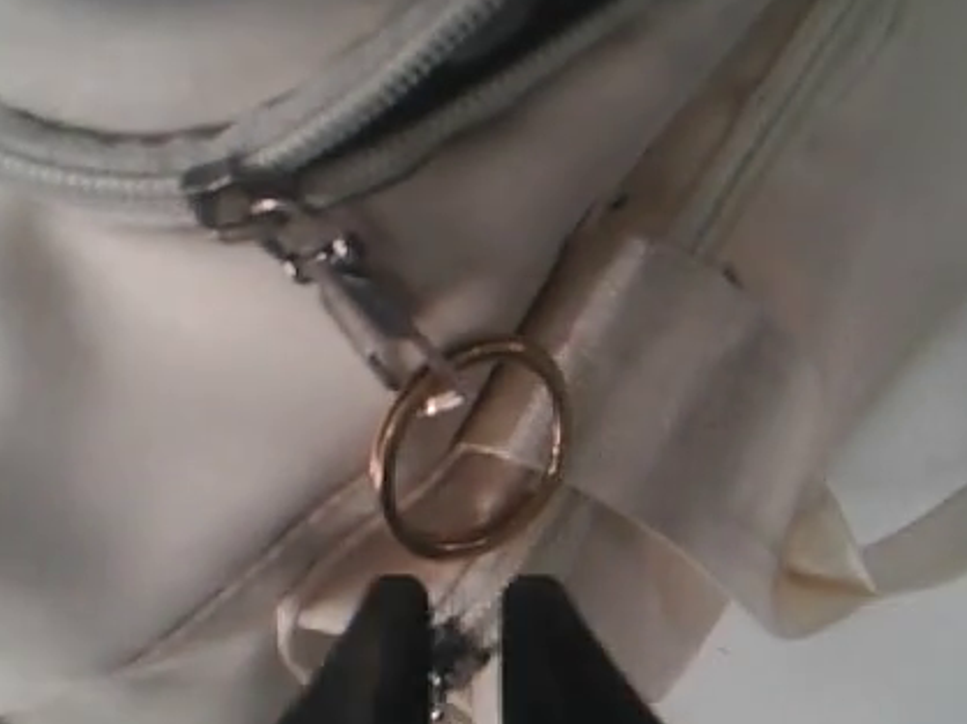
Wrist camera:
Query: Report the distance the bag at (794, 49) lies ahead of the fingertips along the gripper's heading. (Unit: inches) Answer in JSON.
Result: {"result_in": 3.4}
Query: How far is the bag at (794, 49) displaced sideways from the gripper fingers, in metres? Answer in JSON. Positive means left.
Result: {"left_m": -0.053}
